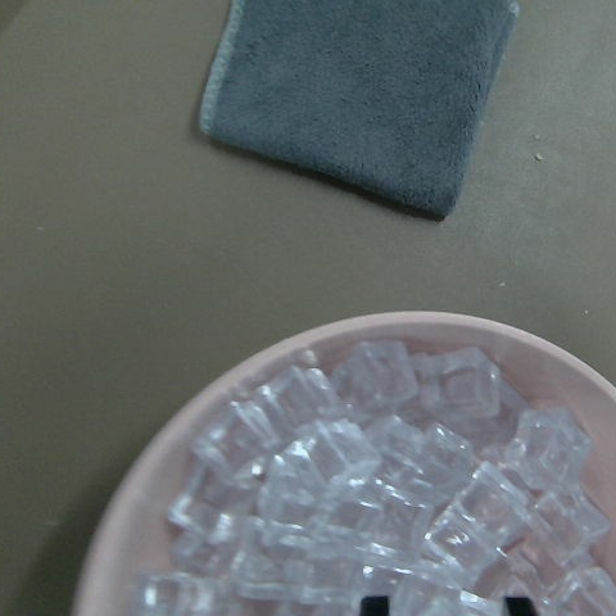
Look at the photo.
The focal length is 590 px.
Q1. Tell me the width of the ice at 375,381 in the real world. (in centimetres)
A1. 2.8 centimetres.

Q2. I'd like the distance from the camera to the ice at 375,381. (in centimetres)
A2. 21.5 centimetres.

